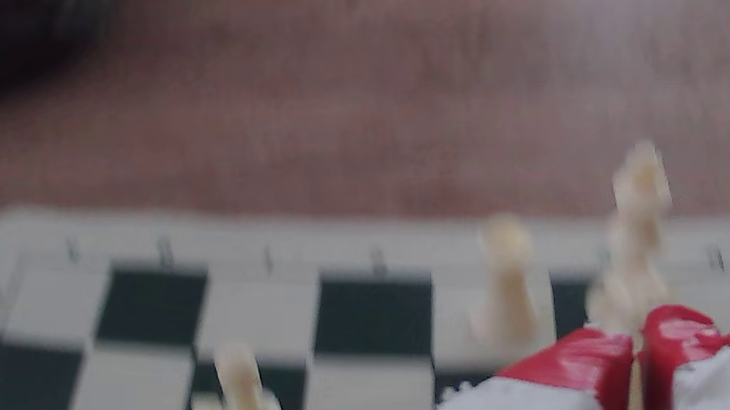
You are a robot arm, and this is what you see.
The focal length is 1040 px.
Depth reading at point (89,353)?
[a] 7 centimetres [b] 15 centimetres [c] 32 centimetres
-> [c]
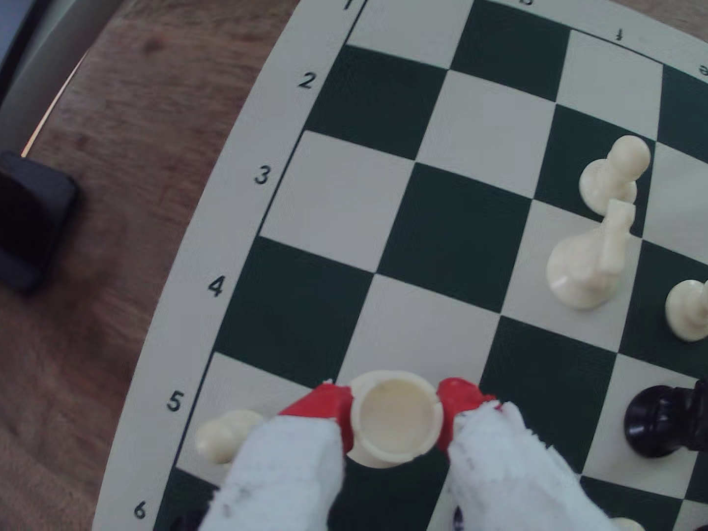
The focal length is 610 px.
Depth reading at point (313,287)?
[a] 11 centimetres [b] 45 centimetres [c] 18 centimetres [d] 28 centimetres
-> [c]
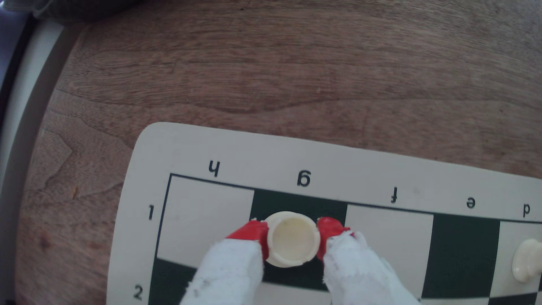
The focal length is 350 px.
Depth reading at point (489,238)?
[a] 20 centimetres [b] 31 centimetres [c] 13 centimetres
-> [c]
